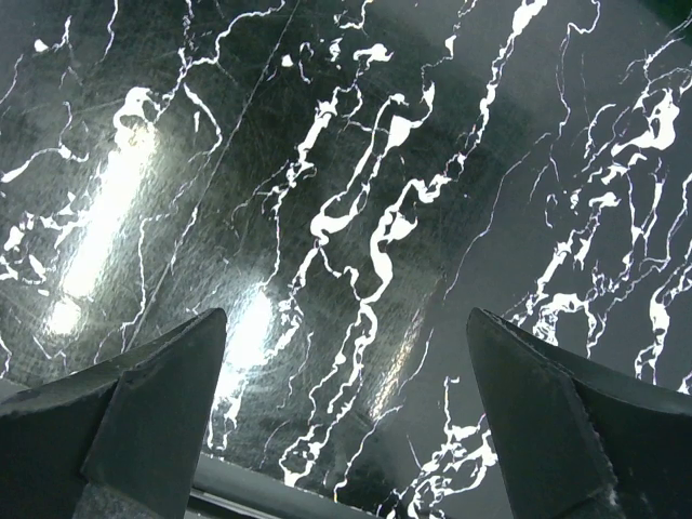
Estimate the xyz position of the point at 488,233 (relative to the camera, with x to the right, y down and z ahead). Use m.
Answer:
(0.095, -0.021, 0.290)

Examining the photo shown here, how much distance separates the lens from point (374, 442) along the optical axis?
30.7cm

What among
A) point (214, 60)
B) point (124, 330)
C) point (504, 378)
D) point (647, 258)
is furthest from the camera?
point (647, 258)

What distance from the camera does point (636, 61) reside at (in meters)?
0.282

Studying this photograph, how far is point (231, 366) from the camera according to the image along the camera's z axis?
0.927 feet

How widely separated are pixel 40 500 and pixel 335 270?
8.74 inches

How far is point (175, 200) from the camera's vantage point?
0.849 ft

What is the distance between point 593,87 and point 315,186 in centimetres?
19.9

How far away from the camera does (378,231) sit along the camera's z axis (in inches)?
11.01

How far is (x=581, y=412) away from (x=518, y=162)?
0.238 meters

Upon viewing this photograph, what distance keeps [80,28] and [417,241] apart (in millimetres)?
235

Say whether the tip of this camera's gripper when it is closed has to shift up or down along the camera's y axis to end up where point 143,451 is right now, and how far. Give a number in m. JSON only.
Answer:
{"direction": "down", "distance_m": 0.021}

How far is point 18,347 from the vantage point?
262 millimetres

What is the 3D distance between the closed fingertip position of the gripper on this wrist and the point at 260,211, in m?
0.140

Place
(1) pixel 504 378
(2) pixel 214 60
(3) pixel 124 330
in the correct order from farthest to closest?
(3) pixel 124 330
(2) pixel 214 60
(1) pixel 504 378

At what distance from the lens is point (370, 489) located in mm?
314

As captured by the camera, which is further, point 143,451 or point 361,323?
point 361,323

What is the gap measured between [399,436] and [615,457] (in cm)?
26.0

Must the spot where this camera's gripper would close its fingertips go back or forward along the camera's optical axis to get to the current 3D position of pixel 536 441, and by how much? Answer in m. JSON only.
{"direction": "back", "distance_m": 0.053}

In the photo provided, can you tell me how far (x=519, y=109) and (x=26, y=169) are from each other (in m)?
0.306

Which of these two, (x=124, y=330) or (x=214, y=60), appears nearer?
(x=214, y=60)

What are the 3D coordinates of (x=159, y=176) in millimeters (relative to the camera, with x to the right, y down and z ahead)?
(-116, -53, 255)

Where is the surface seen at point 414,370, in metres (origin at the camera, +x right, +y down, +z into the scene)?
(0.046, 0.076, 0.301)

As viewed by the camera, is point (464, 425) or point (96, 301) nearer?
point (96, 301)

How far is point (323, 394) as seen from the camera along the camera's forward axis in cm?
29.5

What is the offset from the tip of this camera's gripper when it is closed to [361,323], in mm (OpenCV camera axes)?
(10, 21, 140)

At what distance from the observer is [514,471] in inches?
4.31
